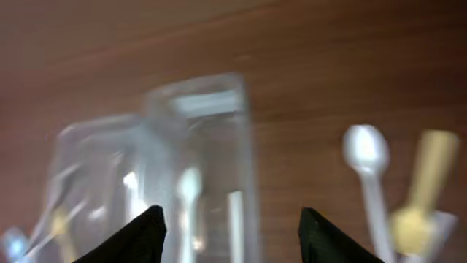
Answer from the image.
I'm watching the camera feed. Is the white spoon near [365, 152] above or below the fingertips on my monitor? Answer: above
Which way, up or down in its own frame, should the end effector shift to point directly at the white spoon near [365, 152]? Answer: down
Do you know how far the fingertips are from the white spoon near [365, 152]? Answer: 27.8 centimeters
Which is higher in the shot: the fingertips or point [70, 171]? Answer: point [70, 171]
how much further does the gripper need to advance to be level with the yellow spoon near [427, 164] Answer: 17.8 centimeters
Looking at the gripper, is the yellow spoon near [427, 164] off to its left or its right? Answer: right
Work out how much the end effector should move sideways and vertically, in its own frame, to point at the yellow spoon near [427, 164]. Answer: right: 24.3 centimeters / down: 8.9 centimeters
